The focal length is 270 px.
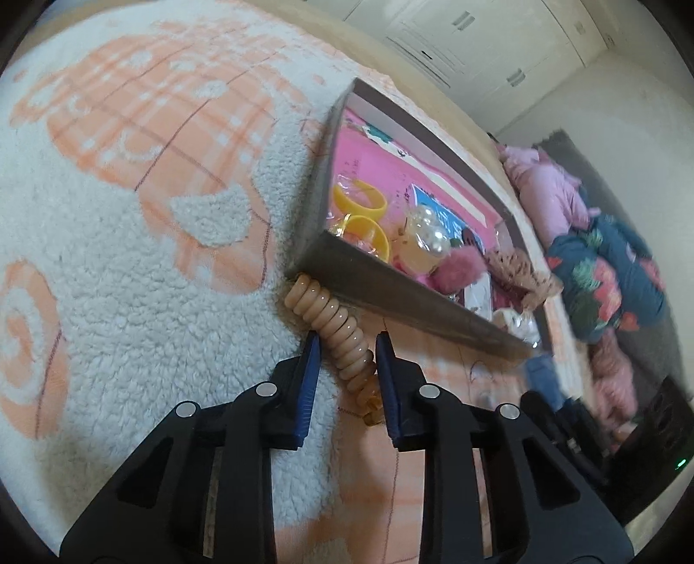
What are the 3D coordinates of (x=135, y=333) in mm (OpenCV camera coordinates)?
(-71, 19, 68)

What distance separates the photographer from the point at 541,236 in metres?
0.703

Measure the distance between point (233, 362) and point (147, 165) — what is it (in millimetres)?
101

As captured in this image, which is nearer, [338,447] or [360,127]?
[338,447]

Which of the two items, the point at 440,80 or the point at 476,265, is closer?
the point at 476,265

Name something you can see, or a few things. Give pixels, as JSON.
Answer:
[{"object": "peach spiral hair tie", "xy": [334, 326]}, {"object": "pink fluffy hair tie", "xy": [460, 271]}]

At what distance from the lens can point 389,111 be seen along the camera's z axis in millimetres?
244

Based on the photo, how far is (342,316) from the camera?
113mm

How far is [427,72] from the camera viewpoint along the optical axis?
6.094 feet

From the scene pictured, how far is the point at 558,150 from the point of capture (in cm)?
139.7

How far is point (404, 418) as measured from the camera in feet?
0.225

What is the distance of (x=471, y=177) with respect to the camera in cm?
30.3

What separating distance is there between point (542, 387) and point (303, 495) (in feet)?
0.489

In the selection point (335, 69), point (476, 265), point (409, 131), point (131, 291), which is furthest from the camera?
point (335, 69)

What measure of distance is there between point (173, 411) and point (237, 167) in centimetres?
12.2

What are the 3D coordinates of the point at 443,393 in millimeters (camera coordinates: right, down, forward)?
(30, 37, 74)

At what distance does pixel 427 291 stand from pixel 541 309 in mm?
248

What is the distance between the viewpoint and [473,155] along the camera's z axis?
0.602 meters
